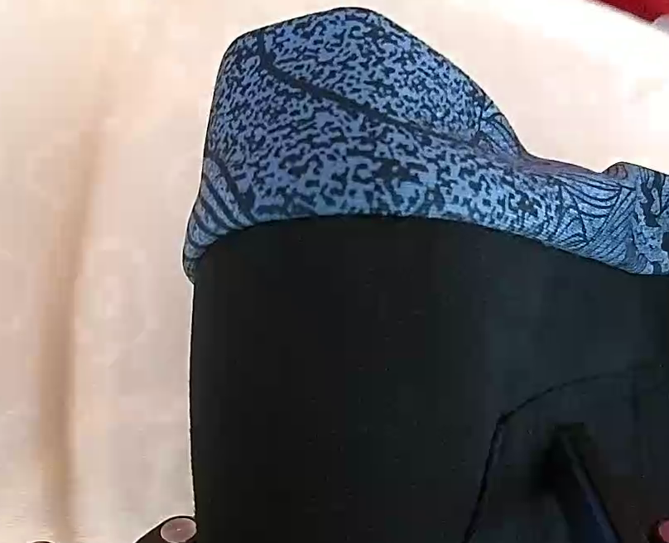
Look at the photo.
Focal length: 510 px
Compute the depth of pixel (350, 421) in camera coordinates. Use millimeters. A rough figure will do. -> around 92 mm
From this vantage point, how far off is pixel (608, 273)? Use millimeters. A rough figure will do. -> around 134 mm
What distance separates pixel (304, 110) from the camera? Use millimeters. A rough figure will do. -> around 107 mm
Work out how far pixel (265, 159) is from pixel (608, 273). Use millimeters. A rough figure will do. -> around 101 mm
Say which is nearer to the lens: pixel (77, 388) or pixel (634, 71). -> pixel (77, 388)
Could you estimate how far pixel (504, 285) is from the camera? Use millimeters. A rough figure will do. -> around 113 mm
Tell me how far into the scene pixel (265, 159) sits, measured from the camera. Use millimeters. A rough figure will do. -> around 107 mm
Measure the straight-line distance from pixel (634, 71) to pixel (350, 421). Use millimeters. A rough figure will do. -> around 344 mm
